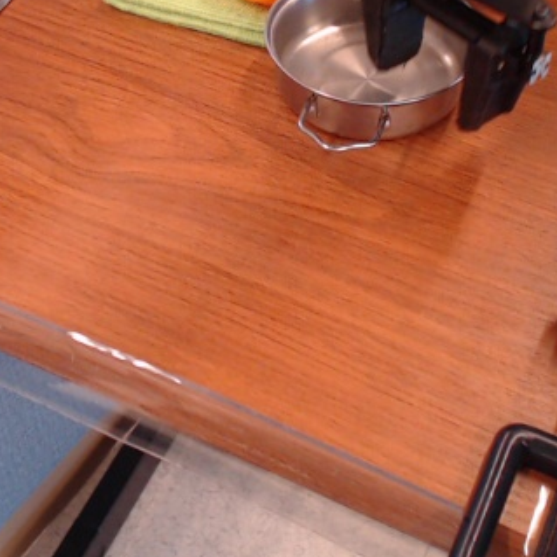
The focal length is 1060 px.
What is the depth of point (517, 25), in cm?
41.4
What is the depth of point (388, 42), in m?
0.48
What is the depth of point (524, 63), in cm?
41.2
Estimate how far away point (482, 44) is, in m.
0.41
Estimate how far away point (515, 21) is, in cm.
41.6
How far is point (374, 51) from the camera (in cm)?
48.0
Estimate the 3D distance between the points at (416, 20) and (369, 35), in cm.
2.3
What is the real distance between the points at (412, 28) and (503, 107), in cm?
5.9
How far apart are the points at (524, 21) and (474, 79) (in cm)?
3.6
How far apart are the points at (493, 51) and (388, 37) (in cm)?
7.3
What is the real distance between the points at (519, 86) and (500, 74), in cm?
2.9
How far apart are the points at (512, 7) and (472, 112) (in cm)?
5.3
